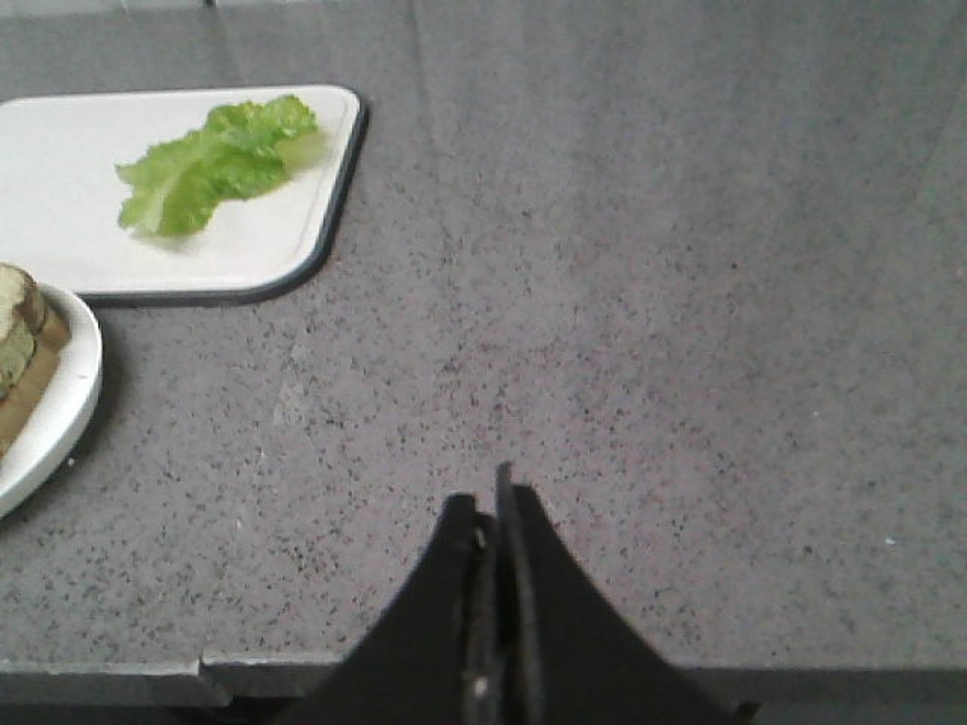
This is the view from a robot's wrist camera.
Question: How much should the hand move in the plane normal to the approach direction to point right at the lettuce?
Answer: The move is 15 centimetres to the left and 2 centimetres up.

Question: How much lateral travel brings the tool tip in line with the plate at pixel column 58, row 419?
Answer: Maybe 20 centimetres to the left.

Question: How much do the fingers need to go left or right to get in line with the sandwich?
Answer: Just about 23 centimetres to the left.

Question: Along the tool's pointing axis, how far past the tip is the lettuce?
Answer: Roughly 39 centimetres ahead of the tips.

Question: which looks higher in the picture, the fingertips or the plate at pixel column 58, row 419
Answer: In the picture, the plate at pixel column 58, row 419 appears higher than the fingertips.

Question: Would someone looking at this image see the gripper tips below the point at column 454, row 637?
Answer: No.

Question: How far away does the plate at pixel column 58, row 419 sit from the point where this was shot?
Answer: The plate at pixel column 58, row 419 sits about 36 centimetres away.

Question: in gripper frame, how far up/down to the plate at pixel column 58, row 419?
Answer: For the arm to point straight at the plate at pixel column 58, row 419, its up/down shift in the gripper's frame is 9 centimetres down.

